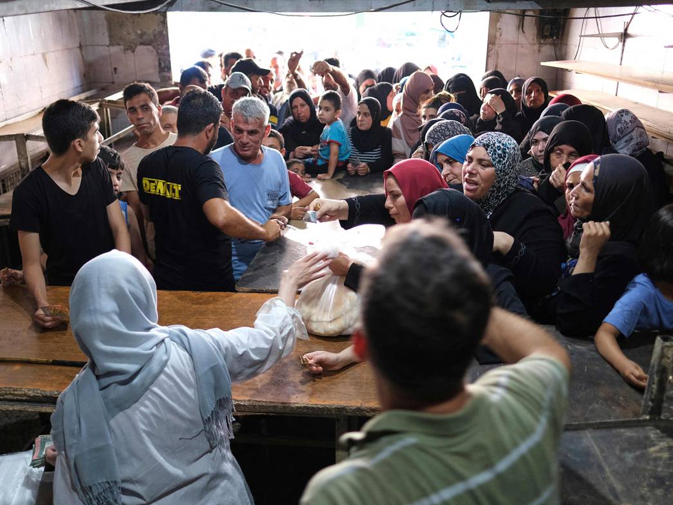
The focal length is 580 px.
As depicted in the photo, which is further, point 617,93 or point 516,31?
point 516,31

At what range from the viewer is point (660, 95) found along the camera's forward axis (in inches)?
251

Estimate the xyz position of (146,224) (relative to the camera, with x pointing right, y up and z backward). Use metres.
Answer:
(-1.22, 0.18, -3.72)

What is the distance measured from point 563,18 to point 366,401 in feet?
28.4

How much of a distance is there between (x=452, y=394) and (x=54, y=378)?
1.89 m

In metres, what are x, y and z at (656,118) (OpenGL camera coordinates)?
(3.13, 1.31, -5.64)

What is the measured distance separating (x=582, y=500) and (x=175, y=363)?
1.16 meters

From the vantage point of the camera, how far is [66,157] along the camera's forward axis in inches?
111

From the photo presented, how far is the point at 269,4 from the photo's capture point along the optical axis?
18.0ft

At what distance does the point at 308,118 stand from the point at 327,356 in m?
4.22

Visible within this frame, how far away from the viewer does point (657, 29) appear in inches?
256

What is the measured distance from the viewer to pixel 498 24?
9370mm

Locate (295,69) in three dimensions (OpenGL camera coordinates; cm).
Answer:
(-54, 242, -770)

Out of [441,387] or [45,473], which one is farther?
[45,473]

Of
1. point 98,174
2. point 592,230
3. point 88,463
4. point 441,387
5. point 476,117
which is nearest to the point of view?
point 441,387

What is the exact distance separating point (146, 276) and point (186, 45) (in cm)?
878

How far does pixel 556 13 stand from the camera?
914cm

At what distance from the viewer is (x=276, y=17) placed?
1139cm

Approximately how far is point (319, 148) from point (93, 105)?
308 centimetres

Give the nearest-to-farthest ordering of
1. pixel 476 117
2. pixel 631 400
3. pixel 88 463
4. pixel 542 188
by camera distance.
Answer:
pixel 88 463 → pixel 631 400 → pixel 542 188 → pixel 476 117

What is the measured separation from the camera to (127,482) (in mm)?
1605

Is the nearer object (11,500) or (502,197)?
(11,500)

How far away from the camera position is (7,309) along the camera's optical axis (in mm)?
2806
